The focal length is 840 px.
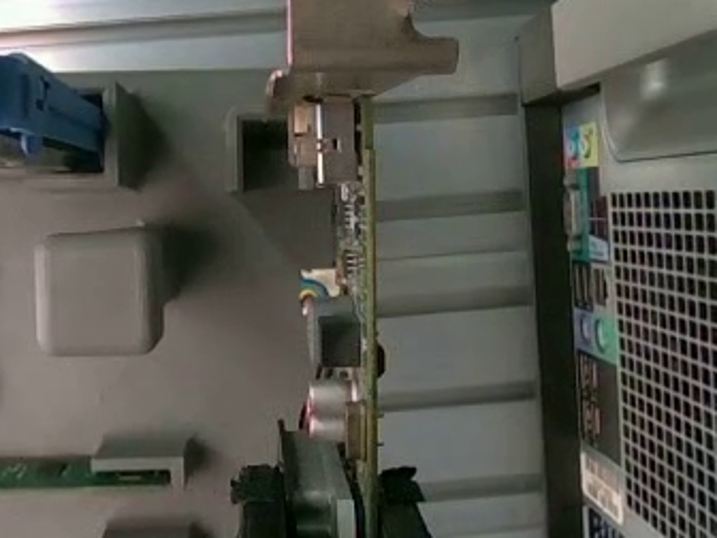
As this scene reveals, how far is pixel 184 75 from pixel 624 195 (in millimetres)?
172

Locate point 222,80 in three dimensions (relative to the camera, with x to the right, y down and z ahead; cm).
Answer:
(-5.5, -7.6, 33.3)

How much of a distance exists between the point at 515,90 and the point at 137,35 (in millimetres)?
156

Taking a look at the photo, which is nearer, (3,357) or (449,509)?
(3,357)

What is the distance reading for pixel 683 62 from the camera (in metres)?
0.26

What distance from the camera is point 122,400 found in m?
0.34

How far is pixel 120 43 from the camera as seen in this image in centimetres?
33.3

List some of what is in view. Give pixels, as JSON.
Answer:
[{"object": "silvery bracket", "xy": [357, 39]}]

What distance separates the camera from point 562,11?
11.28 inches

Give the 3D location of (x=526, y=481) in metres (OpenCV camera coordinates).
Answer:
(0.069, 0.089, 0.362)

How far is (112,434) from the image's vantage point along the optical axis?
33.7cm

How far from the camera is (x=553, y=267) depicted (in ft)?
1.11

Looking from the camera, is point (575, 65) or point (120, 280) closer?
point (120, 280)

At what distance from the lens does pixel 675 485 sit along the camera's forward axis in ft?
0.88

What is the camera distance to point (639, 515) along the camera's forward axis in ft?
0.98

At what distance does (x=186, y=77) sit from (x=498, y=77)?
0.416ft

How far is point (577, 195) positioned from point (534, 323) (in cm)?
6.0

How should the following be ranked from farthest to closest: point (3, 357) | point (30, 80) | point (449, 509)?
1. point (449, 509)
2. point (3, 357)
3. point (30, 80)
